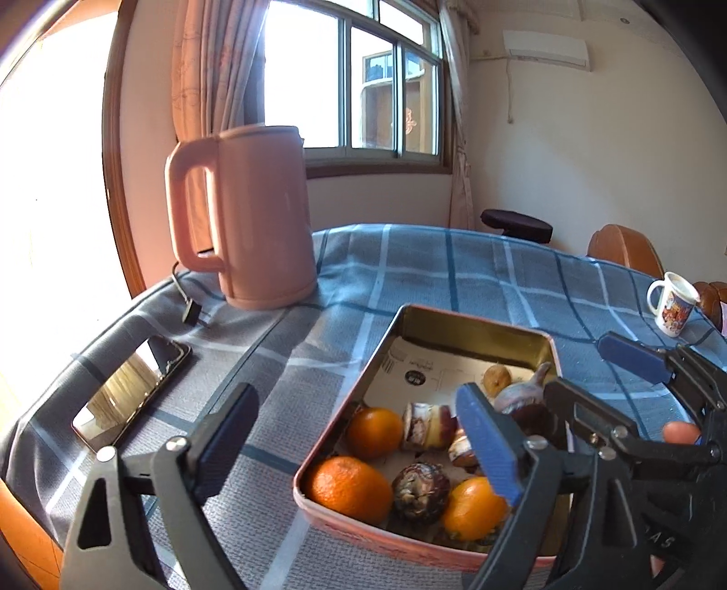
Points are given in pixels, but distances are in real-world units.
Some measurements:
Question: Kindly provide the distance between the point at (198, 339) and the point at (357, 111). Roughly is fine.
Answer: 156 centimeters

Question: Farther one, the point at (476, 425) or the point at (198, 339)?
Answer: the point at (198, 339)

Question: Estimate the camera's range to the point at (463, 115). Roughly is fine.
Answer: 176 centimeters

